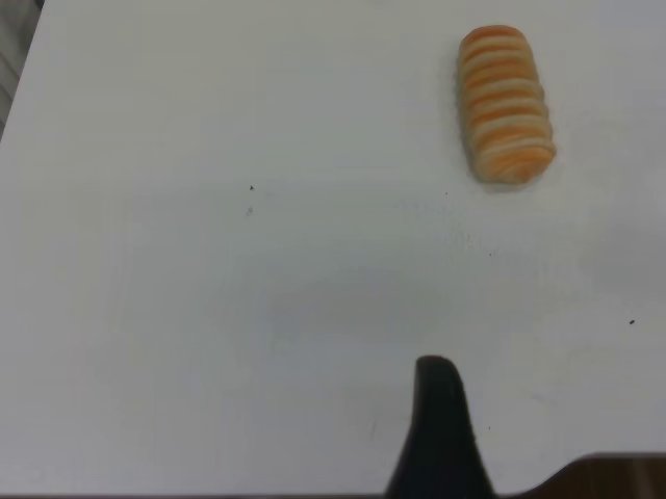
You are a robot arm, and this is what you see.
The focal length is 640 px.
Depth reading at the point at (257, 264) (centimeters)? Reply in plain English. About 48.2cm.
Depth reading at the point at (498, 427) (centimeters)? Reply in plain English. About 42.0cm.
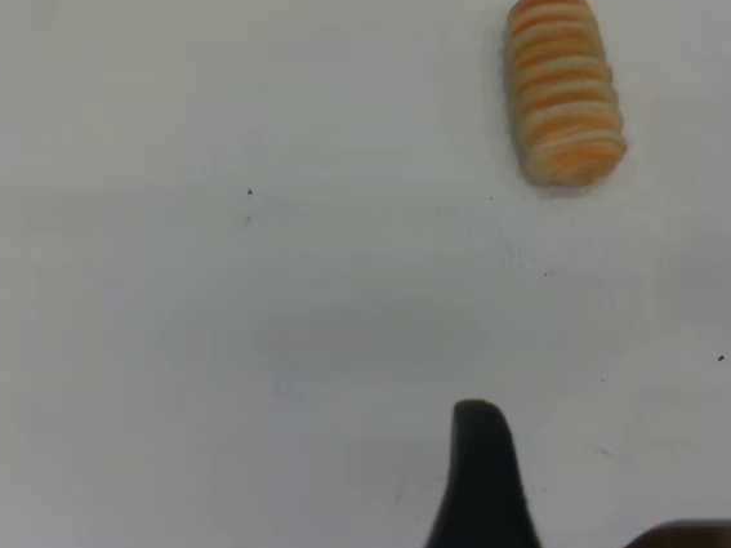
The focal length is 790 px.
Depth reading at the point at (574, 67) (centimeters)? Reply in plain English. About 50.2cm.
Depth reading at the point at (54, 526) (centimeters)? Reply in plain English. About 41.7cm.
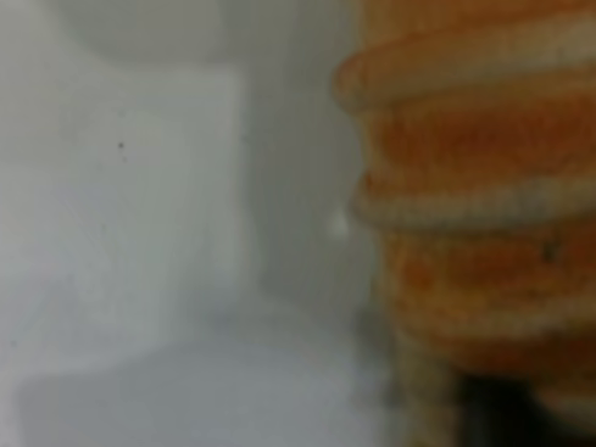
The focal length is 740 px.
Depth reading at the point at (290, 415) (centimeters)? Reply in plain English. About 15.5cm.
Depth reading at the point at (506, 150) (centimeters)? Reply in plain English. About 10.7cm.
